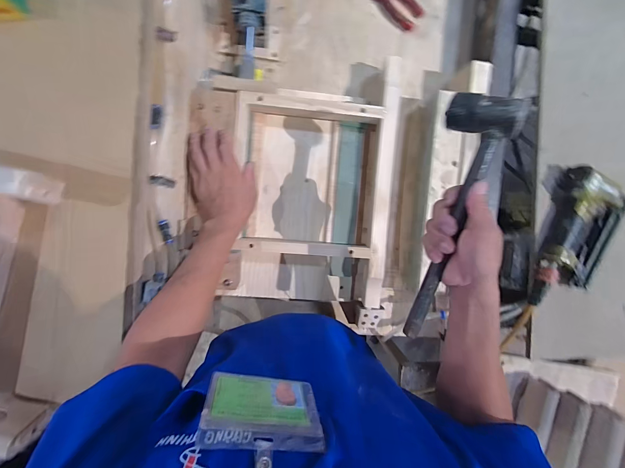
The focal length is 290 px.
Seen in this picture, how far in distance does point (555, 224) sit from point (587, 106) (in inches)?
8.79

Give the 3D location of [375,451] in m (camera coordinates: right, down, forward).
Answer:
(0.052, 0.179, 0.239)

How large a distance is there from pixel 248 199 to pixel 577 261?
608 mm

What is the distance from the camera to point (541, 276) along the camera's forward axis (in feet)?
1.750

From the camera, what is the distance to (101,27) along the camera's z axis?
0.404 meters

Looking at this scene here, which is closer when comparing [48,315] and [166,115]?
[48,315]

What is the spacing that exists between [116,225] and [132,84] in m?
0.204

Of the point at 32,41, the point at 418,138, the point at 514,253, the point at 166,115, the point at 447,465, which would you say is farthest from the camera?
the point at 418,138

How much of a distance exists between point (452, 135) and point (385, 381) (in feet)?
1.489

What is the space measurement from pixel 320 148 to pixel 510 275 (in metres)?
0.460

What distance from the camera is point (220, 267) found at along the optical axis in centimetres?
46.0

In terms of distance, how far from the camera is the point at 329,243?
0.608 m

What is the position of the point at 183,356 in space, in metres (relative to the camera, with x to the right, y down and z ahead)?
(-0.168, 0.160, 0.380)

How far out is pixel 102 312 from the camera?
1.391ft

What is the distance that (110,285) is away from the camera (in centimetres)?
42.5

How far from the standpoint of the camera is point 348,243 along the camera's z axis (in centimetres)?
60.9

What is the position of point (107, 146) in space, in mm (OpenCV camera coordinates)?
(-292, -125, 414)

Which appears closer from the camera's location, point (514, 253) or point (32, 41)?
point (32, 41)

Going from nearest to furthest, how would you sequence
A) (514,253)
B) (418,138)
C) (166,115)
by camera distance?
1. (166,115)
2. (514,253)
3. (418,138)

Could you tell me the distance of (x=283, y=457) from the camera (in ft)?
0.709

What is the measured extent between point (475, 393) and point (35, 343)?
614mm

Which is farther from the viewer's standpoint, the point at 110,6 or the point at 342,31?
the point at 342,31

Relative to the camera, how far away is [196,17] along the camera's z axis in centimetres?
52.7
